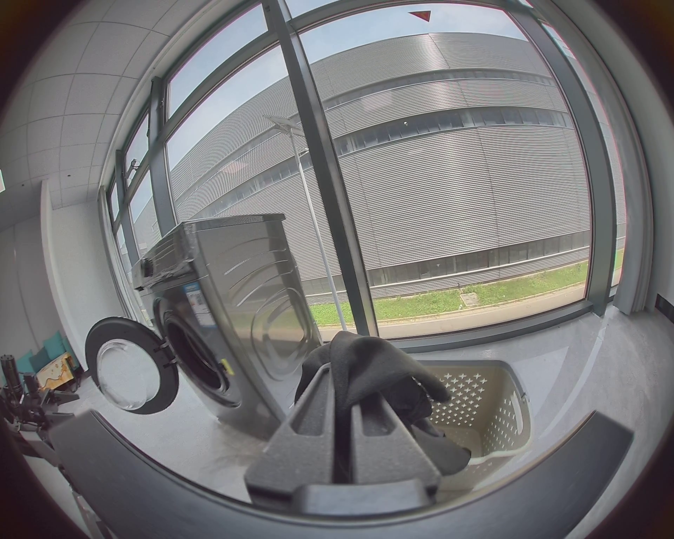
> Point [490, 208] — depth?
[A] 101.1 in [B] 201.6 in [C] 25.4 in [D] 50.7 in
[C] 25.4 in
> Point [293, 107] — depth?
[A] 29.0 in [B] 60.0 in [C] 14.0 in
[A] 29.0 in
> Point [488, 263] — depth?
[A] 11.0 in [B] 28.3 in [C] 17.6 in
[B] 28.3 in
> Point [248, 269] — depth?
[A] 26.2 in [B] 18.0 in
[B] 18.0 in
